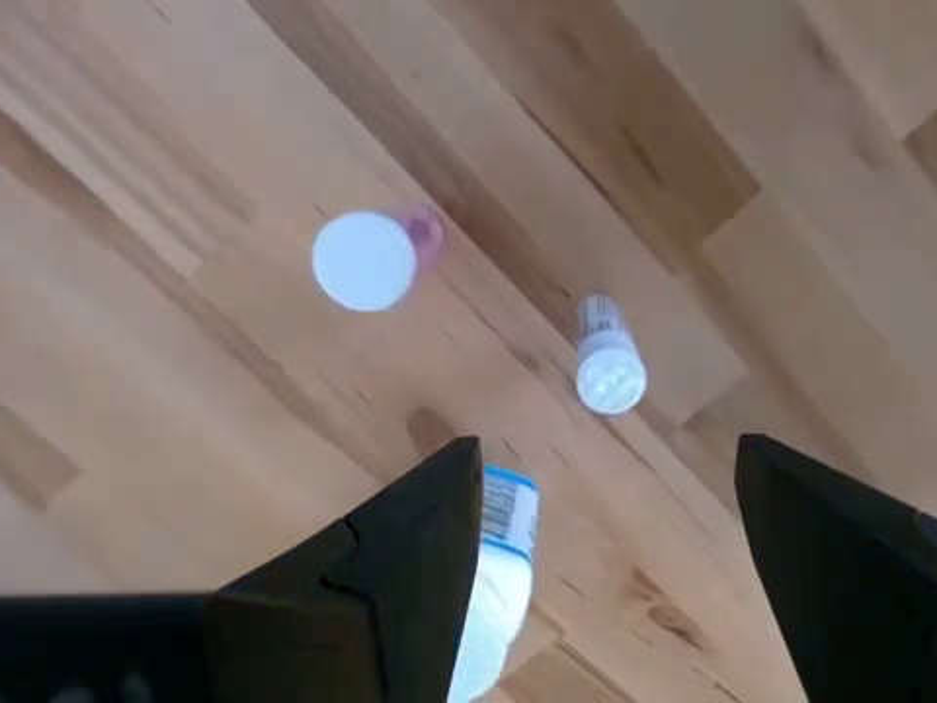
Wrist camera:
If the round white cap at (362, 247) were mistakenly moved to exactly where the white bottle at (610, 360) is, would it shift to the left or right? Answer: right
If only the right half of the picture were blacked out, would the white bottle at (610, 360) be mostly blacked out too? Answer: yes
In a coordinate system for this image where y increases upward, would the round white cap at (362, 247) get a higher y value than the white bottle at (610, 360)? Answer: yes
